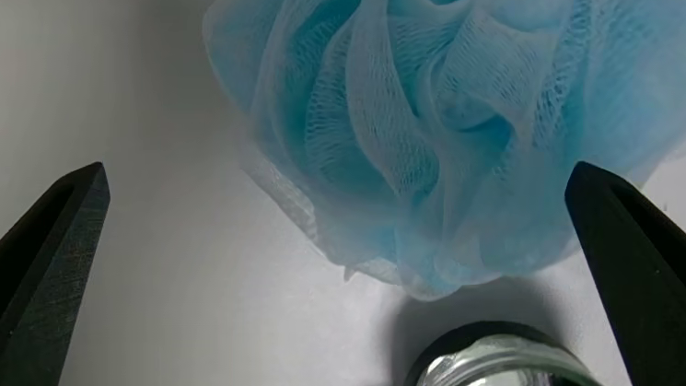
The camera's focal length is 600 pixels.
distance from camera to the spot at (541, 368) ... 20.9 cm
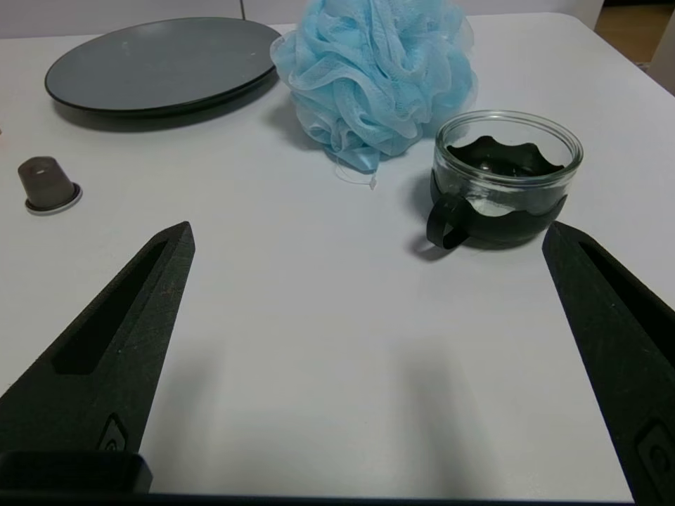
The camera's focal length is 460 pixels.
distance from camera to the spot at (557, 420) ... 18.3 cm
